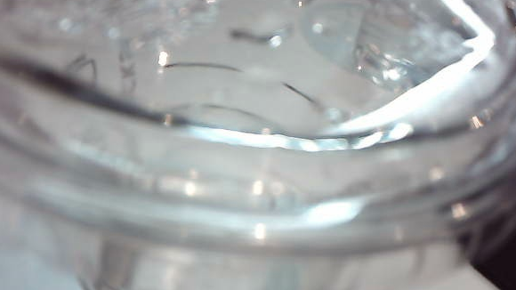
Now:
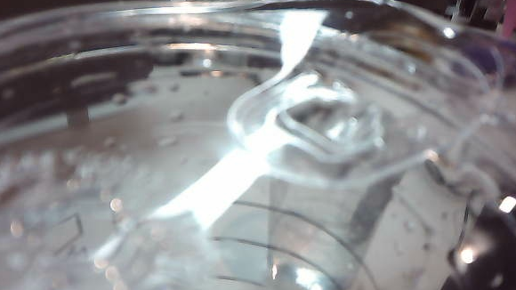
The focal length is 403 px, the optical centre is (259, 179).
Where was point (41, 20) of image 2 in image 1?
out of view
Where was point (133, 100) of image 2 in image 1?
out of view
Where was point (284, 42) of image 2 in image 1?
out of view
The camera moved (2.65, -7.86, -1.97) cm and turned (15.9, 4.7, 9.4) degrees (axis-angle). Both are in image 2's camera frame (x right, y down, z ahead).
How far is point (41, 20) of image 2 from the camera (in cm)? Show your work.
Match in image 1: out of view, so can't triangulate
Depth ≈ 31.5 cm
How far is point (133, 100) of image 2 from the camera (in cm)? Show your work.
Match in image 1: out of view, so can't triangulate
Depth ≈ 26.0 cm
